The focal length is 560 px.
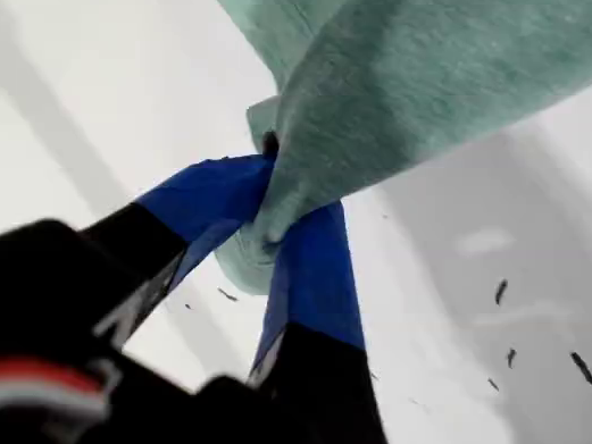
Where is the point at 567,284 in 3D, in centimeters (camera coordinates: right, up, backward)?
(9.6, -2.2, -19.9)

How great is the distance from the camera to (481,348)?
232 millimetres

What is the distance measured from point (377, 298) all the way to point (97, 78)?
6.23 inches

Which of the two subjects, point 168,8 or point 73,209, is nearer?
point 168,8

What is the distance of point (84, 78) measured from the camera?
0.252 meters

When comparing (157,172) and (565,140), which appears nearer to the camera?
(565,140)

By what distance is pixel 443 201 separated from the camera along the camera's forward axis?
0.205 metres

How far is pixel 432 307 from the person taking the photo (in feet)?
0.764

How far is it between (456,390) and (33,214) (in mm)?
251

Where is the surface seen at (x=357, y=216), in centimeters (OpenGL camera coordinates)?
(2.5, 0.2, -22.6)

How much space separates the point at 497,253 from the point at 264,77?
0.357 feet

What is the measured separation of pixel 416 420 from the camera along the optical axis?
0.273 metres

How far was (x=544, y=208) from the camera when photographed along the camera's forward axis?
0.620 feet

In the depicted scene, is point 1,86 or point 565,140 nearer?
point 565,140

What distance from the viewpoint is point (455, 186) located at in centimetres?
19.9

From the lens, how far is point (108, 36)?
233mm

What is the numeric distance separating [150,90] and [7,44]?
0.081 metres

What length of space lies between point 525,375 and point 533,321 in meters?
0.029

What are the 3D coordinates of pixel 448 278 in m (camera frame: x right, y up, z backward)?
(0.060, -0.022, -0.222)

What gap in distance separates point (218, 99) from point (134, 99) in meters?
0.045

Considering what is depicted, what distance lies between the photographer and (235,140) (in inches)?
9.19
